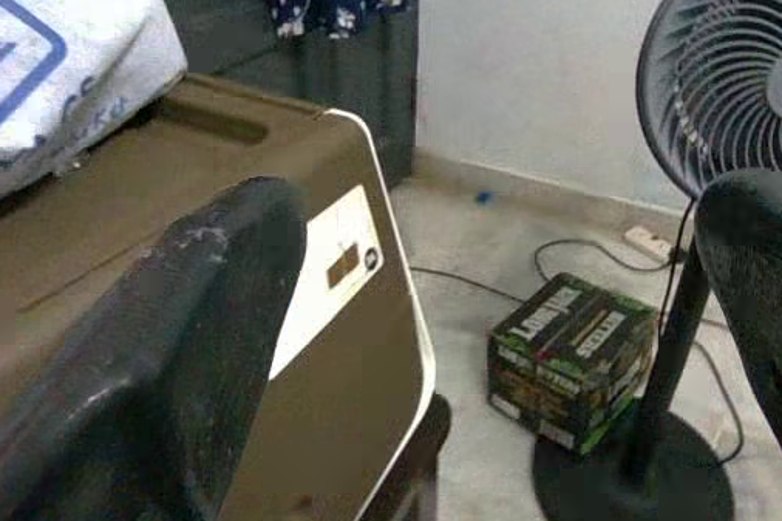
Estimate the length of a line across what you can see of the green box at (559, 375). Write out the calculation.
True span ≈ 25.2 cm
Edge pixels: (534, 434), (598, 287)
Span in pixels = √((598 − 534)² + (434 − 287)²) = 160 px
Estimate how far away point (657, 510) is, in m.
0.849
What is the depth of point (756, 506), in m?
0.875
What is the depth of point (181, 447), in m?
0.061
